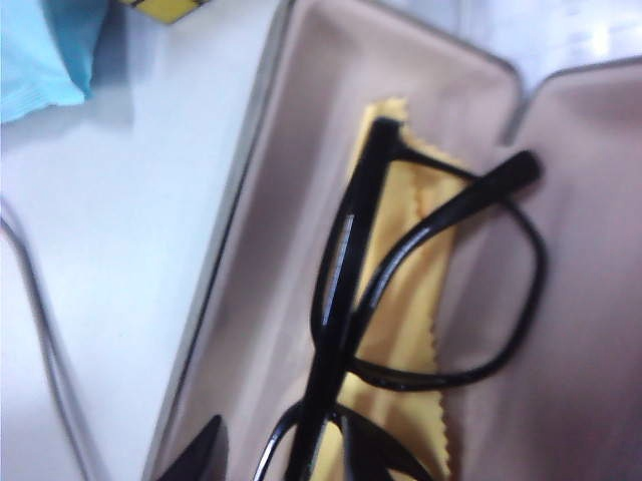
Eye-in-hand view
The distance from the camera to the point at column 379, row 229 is 0.120 m.
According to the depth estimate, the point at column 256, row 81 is 0.164 m from the camera.
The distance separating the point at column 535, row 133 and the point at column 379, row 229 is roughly 0.044 m.
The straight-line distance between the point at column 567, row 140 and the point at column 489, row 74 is 0.029 m.
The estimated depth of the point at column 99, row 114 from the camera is 0.195 m.
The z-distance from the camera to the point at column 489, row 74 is 0.121 m.
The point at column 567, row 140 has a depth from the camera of 0.106 m.
